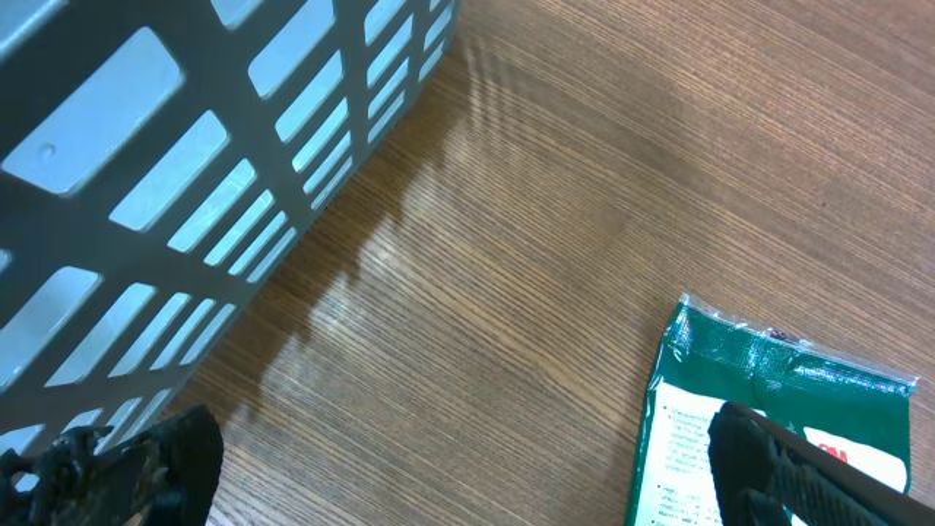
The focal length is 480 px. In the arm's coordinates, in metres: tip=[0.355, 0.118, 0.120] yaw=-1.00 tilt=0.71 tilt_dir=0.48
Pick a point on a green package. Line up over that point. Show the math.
Green package: pixel (836, 396)
Going straight down, the gripper lands at: (442, 405)
Gap right in the image ≈ 0.200 m
Gap up in the image ≈ 0.005 m
Image right, in the arm's axes = (cos(yaw), sin(yaw)) = (cos(-1.00), sin(-1.00)) = (0.540, -0.841)
Image up, in the arm's axes = (-sin(yaw), cos(yaw)) = (0.841, 0.540)
Move = gap right × image right + gap up × image up = 0.200 × (0.540, -0.841) + 0.005 × (0.841, 0.540) = (0.112, -0.166) m
Target = tip + move = (0.355, 0.118) + (0.112, -0.166) = (0.467, -0.048) m
Length of the move = √(0.112² + (-0.166)²) = 0.200 m
Lined up to begin with (within 0.02 m)? 0.200 ≥ 0.02, so no
